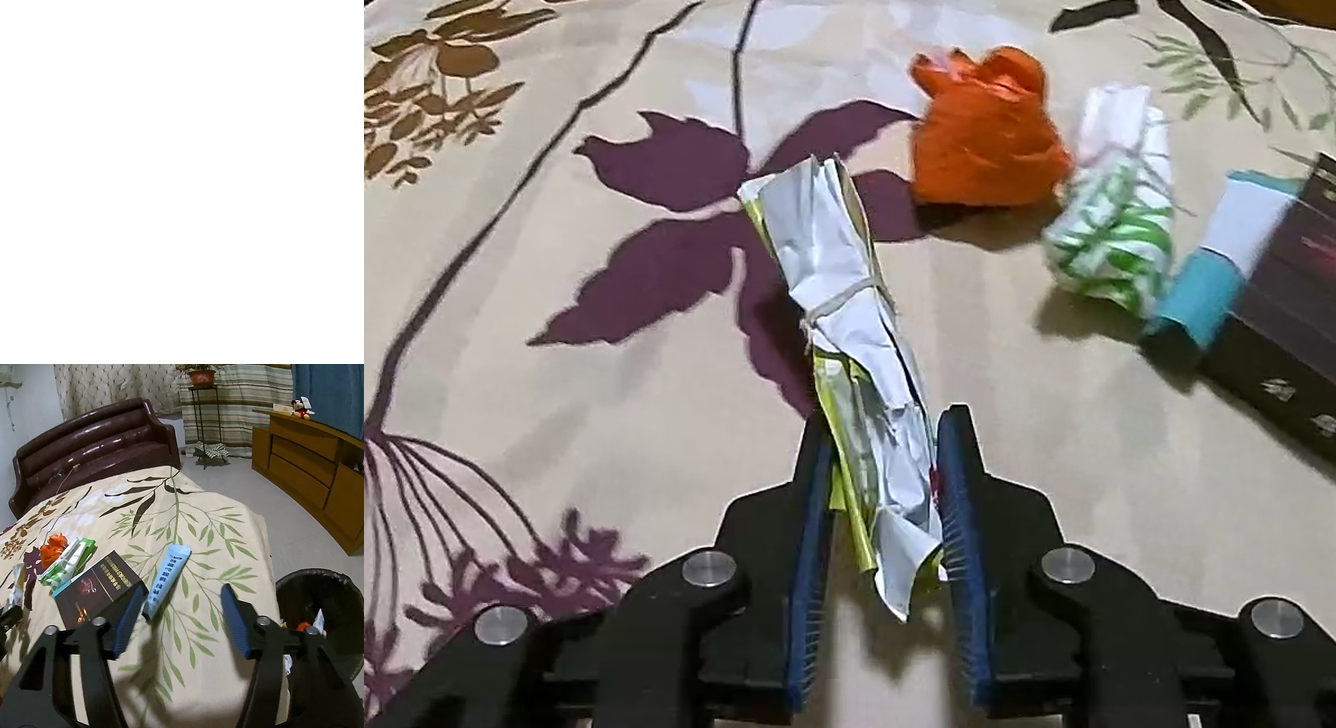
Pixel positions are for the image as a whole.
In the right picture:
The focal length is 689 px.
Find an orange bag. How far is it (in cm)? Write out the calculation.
Pixel: (989, 132)
Edges: (913, 130), (1055, 127)
Size in the image = sqrt((1055 - 913)**2 + (130 - 127)**2) = 142 px
True size ~ 3.7 cm
Depth = focal length * true size / size in the image = 689 * 3.7 / 142 = 18.0 cm
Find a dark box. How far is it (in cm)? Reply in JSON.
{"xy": [1334, 299], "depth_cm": 14.3}
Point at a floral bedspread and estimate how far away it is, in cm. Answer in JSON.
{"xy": [428, 207], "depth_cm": 19.2}
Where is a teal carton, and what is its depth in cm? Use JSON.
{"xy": [1201, 275], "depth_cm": 15.6}
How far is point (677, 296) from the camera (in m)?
0.168
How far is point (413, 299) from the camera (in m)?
0.165
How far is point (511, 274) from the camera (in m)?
0.172
